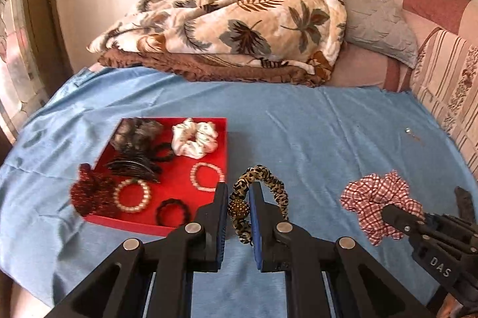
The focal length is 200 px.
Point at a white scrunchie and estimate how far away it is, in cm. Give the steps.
Position in the image: (194, 138)
Opposite edges: (172, 137), (217, 140)
Size in pixels = sqrt((217 - 172)^2 + (140 - 137)^2) = 45 px
True size ≈ 8.1 cm
Depth = focal length * true size / size in pixels = 200 * 8.1 / 45 = 36.0 cm
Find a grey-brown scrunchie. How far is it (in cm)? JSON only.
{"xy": [135, 133], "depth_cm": 33.0}
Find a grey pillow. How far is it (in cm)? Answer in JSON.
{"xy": [379, 23], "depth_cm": 49.4}
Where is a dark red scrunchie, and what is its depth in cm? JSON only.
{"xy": [89, 194], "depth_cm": 23.4}
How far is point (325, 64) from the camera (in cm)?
57.3
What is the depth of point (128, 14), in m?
0.646
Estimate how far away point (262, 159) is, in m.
0.372
